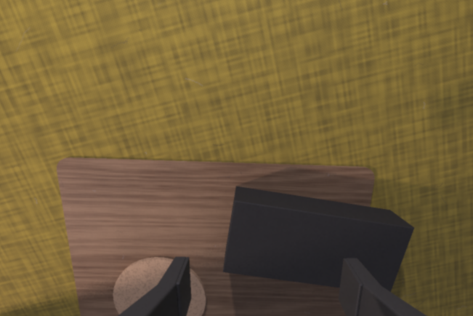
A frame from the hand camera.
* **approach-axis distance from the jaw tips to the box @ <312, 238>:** 0.087 meters
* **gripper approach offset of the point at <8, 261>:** 0.126 meters
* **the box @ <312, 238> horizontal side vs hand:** right
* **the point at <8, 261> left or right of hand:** left
